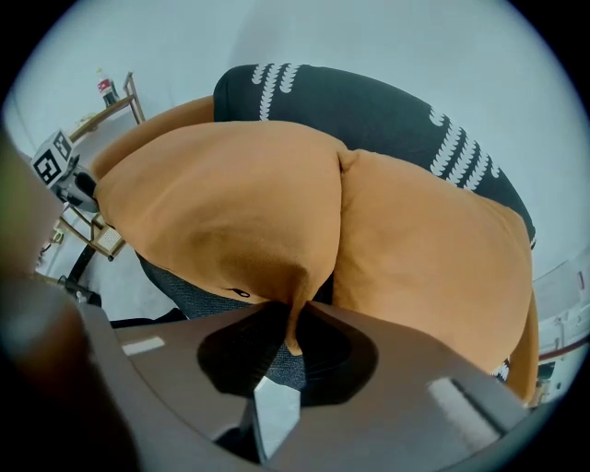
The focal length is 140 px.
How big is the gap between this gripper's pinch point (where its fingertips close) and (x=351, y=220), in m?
0.112

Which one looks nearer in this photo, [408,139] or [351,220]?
[351,220]

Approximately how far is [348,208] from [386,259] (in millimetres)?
73

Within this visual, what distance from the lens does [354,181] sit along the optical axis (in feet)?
0.560

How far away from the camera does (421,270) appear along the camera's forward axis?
116 millimetres

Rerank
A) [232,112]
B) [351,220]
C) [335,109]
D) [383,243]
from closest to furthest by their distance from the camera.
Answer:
[383,243]
[351,220]
[335,109]
[232,112]

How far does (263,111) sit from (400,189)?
525 millimetres

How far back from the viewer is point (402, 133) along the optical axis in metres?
0.276

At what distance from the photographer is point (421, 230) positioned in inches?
4.94

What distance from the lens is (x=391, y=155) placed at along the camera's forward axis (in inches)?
12.71

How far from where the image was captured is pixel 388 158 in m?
0.169

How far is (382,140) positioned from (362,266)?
1.279 feet

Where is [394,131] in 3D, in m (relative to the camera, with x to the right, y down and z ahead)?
(0.275, -0.282, 0.285)

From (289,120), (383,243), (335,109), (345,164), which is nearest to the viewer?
(383,243)

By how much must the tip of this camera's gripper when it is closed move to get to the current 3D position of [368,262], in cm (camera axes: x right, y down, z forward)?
(8.4, -2.3, 2.8)

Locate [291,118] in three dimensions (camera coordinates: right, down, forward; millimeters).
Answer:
(-8, -379, 383)

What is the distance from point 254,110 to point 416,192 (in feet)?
1.883

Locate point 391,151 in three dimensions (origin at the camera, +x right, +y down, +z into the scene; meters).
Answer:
(0.277, -0.234, 0.318)

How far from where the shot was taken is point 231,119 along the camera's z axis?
0.466 m

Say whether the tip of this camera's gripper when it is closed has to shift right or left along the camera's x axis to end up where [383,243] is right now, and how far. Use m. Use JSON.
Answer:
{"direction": "right", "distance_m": 0.102}

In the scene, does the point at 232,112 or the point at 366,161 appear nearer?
the point at 366,161

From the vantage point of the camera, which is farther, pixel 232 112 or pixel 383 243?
pixel 232 112

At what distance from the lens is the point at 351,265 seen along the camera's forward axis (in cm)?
14.1

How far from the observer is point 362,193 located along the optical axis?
0.159 metres

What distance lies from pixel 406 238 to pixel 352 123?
1.243 ft

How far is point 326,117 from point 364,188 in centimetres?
34.5
